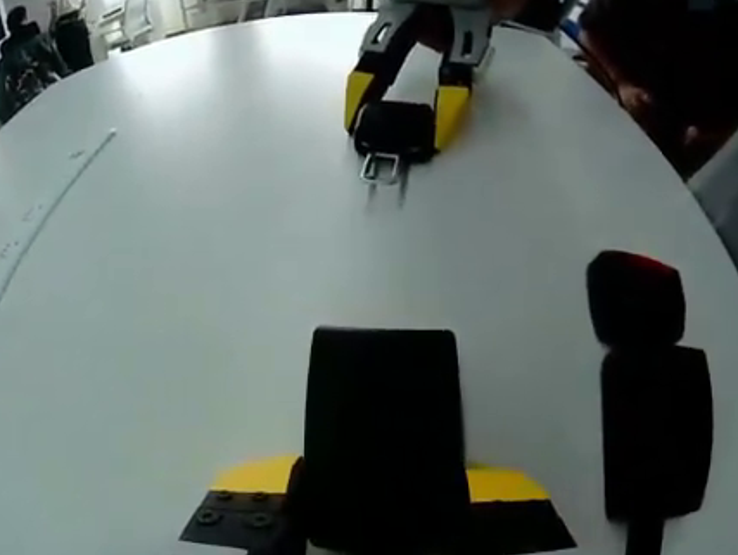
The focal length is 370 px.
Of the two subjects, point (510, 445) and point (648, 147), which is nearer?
point (510, 445)

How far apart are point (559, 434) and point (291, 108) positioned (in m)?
0.302

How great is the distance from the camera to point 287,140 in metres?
0.252

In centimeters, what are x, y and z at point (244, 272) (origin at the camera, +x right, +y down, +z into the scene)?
(-6.3, -0.3, 17.9)

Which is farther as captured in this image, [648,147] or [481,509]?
[648,147]

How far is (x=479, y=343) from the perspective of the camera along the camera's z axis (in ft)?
0.505

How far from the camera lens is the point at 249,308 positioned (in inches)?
6.53

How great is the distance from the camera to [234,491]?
0.079 meters

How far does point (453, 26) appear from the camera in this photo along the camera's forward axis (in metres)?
0.245

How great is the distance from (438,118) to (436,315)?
0.138 meters

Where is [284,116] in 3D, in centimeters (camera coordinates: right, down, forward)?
(-7.0, -13.3, 27.7)

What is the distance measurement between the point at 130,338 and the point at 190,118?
230 mm

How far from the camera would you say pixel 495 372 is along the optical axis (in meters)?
0.146

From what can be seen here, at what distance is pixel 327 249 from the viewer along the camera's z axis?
0.615ft

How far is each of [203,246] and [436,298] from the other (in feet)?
0.425

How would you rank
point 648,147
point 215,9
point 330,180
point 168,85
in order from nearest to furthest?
1. point 330,180
2. point 648,147
3. point 168,85
4. point 215,9

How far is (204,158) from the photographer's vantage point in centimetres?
24.5

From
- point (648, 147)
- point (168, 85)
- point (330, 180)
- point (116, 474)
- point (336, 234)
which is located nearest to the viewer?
point (116, 474)

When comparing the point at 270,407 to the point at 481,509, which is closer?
the point at 481,509

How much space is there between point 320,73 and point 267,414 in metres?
0.334

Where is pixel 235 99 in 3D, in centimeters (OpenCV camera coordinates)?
(-12.9, -17.3, 30.9)

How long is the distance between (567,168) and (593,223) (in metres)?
0.059

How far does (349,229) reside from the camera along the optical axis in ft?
0.643
